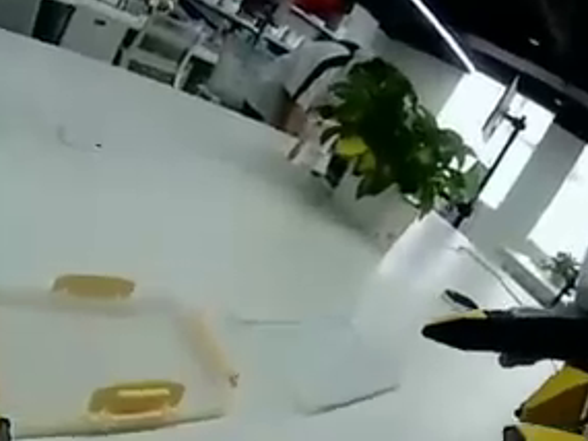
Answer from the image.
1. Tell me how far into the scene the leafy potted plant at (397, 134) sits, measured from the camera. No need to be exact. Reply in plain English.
The z-distance from the camera to the leafy potted plant at (397, 134) is 34 inches.
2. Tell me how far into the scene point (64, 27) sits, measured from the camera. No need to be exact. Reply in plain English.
The z-distance from the camera to point (64, 27) is 96 inches.
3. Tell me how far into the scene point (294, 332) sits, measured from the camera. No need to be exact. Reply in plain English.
The z-distance from the camera to point (294, 332) is 17 inches.
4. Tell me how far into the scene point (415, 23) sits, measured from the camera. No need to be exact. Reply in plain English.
The z-distance from the camera to point (415, 23) is 230 inches.
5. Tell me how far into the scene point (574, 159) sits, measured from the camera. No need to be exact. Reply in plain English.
The z-distance from the camera to point (574, 159) is 193 inches.
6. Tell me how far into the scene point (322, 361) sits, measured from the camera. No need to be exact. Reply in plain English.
The z-distance from the camera to point (322, 361) is 16 inches.
